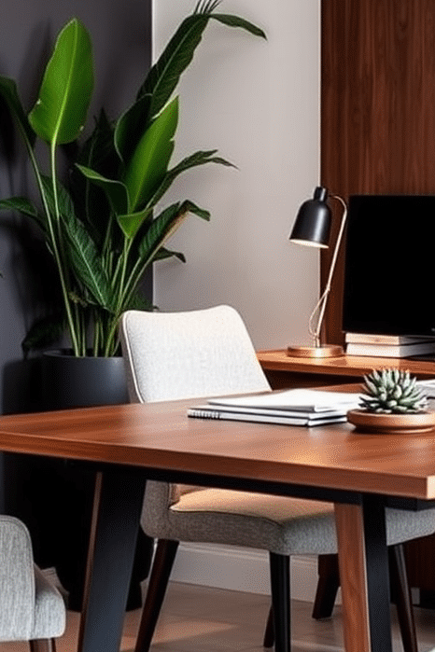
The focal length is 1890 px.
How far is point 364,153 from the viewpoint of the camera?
5.67 meters

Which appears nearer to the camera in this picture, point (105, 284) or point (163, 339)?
point (163, 339)

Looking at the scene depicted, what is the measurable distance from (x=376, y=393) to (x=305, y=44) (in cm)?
239

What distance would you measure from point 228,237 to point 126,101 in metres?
0.56

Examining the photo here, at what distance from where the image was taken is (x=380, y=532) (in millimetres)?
3328

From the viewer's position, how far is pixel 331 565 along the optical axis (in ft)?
18.4

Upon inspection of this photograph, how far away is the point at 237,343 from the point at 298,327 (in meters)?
1.14

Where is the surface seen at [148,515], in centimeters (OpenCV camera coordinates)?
(-16, 45, 450)

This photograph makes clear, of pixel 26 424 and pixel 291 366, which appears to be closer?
pixel 26 424

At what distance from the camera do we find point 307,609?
5.84m

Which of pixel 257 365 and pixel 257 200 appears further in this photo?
pixel 257 200

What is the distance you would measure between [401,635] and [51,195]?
1.73 metres

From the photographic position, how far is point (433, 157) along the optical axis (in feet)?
18.0

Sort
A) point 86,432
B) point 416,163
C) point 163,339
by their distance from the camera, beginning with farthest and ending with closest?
1. point 416,163
2. point 163,339
3. point 86,432

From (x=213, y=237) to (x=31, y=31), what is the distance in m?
0.92

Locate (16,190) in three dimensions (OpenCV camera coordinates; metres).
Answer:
(-0.62, -0.42, 5.79)

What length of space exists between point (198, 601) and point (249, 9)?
1.89 m

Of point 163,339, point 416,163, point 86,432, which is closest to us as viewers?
point 86,432

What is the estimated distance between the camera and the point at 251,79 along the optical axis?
20.0 feet

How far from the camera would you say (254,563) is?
6085 mm

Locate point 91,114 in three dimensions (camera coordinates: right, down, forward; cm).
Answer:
(-40, -68, 606)

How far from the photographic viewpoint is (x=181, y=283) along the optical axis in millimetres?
6327

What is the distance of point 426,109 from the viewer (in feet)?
18.1
